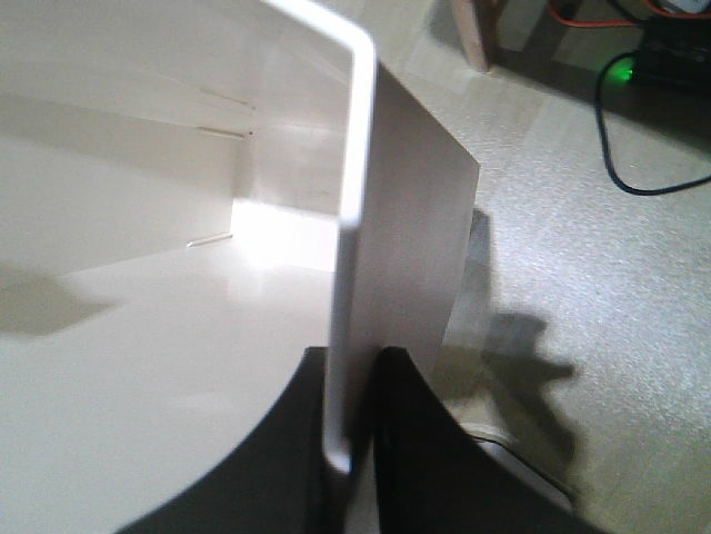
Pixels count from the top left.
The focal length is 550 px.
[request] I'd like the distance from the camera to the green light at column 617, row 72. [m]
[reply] approximately 0.790 m
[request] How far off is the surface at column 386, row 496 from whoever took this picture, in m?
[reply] approximately 0.065 m
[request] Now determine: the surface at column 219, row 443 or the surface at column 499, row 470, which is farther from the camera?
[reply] the surface at column 219, row 443
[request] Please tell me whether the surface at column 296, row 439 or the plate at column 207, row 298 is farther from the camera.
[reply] I can't find the plate in this picture.
